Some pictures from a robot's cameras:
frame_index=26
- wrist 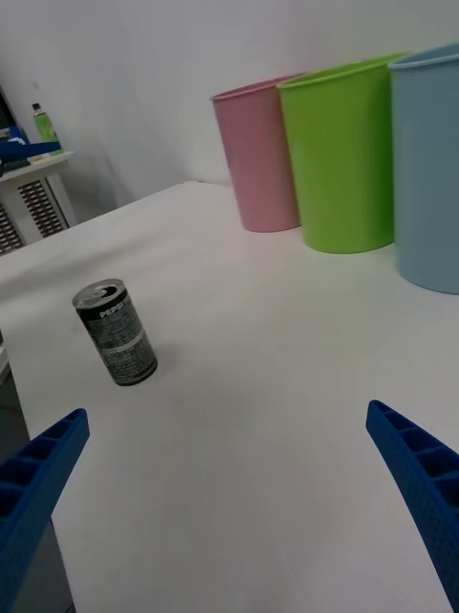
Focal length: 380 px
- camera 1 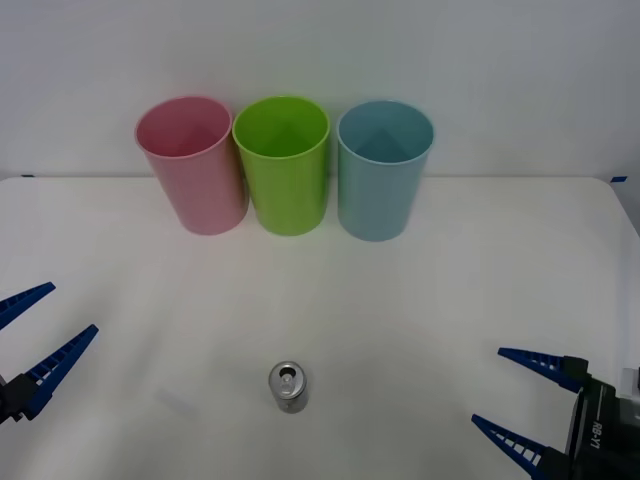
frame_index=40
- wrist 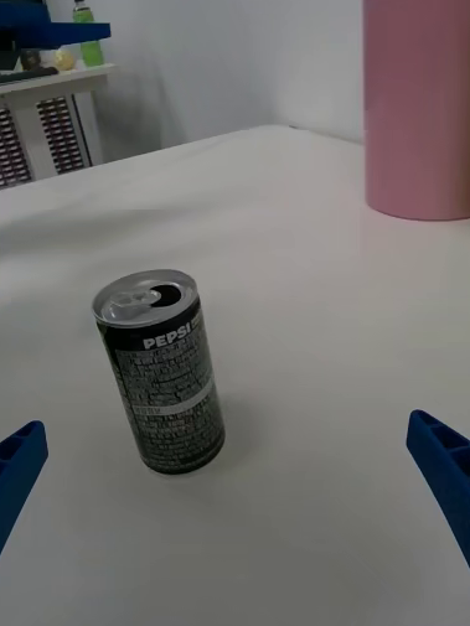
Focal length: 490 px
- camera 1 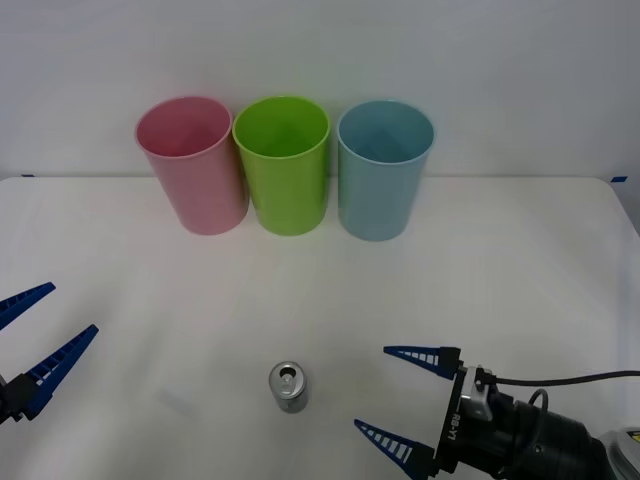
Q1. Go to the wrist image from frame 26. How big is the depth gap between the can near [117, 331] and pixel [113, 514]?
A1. 3.2 inches

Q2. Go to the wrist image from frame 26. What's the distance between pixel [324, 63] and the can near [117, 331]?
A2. 21.4 inches

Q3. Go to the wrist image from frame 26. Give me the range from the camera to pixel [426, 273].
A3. 16.1 inches

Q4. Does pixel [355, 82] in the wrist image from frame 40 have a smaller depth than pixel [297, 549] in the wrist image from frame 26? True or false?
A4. false

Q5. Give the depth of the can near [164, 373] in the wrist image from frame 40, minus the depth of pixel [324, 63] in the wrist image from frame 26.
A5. -14.4 inches

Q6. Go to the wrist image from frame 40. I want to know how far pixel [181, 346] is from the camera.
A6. 9.0 inches

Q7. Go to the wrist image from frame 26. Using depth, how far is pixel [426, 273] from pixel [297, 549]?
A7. 12.4 inches

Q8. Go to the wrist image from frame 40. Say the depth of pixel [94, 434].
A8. 12.0 inches

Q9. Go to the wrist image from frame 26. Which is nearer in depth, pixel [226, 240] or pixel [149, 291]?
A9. pixel [149, 291]

